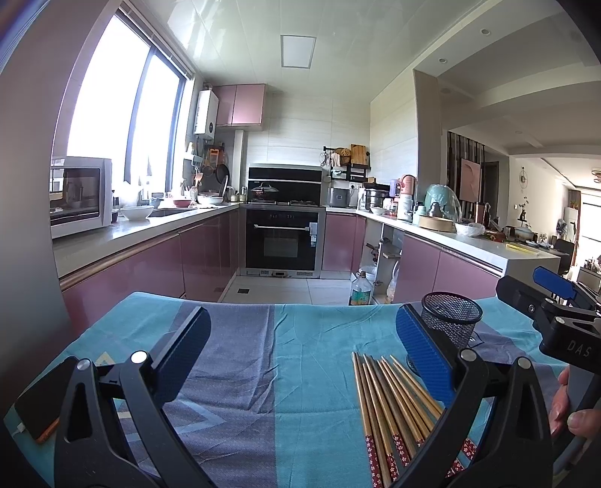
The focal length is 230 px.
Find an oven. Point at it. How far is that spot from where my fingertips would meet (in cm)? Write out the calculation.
Where the fingertips would meet: pixel (302, 302), depth ≈ 13.1 cm
Oven: pixel (282, 241), depth ≈ 240.9 cm
Forward = object depth - fingertip depth = 240.9 - 13.1 = 227.8 cm
Right of the fingertips ≈ -20.9 cm
Down from the fingertips ≈ -4.1 cm
Total distance = sqrt(forward^2 + right^2 + down^2) = sqrt(227.8^2 + (-20.9)^2 + (-4.1)^2) = 228.8 cm
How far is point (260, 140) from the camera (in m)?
2.681
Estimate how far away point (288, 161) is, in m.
2.756
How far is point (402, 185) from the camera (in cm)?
173.9
